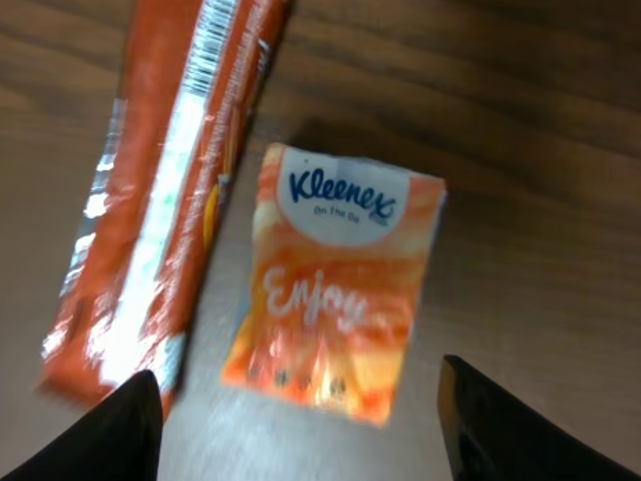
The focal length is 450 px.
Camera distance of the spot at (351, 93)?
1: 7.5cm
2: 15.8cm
2
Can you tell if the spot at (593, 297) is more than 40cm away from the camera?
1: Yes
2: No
2
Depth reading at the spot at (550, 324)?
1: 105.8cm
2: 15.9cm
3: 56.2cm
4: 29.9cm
2
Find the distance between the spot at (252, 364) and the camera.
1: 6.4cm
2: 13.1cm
2
